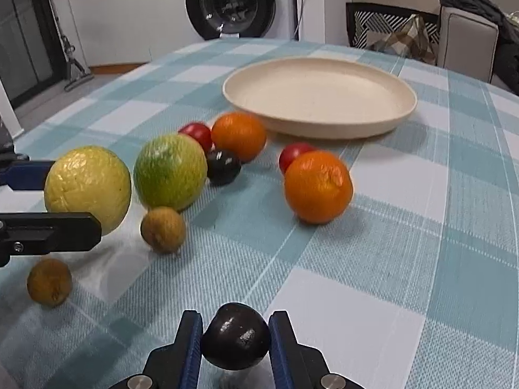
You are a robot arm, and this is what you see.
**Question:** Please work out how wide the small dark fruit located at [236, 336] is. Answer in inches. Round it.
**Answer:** Roughly 1 inch.

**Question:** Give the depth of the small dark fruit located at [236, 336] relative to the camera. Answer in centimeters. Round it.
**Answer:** Roughly 11 centimeters.

